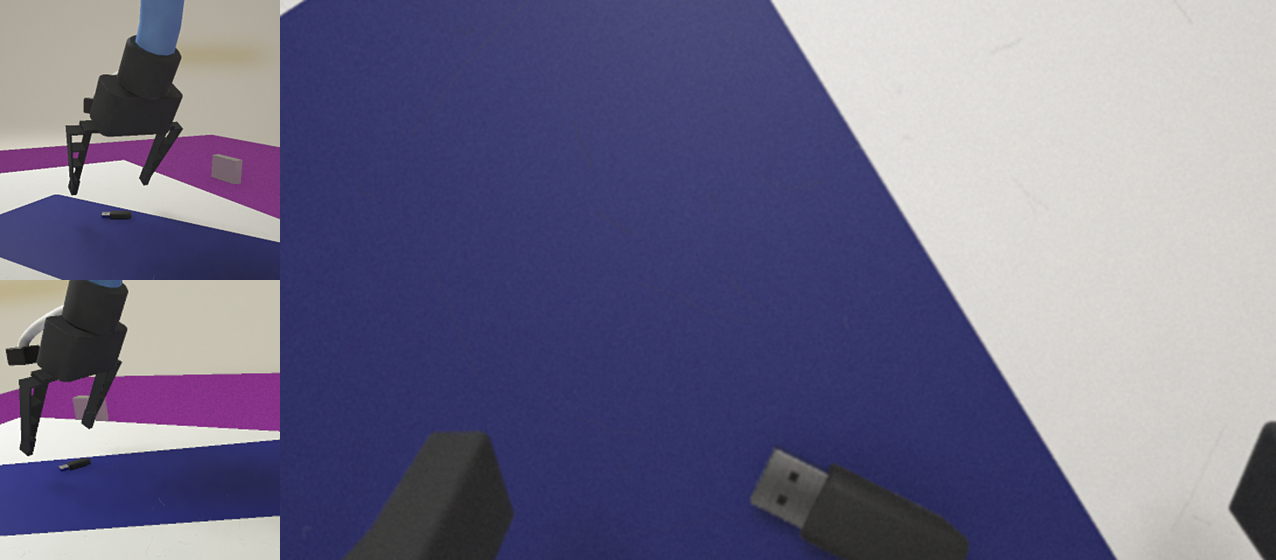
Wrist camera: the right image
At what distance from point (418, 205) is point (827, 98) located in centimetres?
9.0

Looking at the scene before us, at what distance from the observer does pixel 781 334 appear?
0.15 m

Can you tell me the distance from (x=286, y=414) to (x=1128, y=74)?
19.1 centimetres

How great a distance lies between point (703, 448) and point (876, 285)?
50 mm

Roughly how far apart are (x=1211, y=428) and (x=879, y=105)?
0.313ft

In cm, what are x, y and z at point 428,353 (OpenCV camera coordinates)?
(-7.4, 1.6, 14.9)

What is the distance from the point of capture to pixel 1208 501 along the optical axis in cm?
14.4

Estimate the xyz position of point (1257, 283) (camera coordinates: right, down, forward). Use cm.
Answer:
(9.8, 0.1, 14.4)

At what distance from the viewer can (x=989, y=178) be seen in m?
0.15

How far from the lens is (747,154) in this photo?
0.481 ft

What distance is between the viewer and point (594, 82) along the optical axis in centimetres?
14.8

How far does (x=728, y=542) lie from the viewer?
0.483 ft

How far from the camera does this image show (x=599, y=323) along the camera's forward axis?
0.15m

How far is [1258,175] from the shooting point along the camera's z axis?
0.14 meters

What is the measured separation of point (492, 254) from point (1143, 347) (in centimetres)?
13.7

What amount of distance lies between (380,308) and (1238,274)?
179 millimetres

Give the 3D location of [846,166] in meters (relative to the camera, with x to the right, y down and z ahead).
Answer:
(0.014, -0.023, 0.146)

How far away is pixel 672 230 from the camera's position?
147 mm
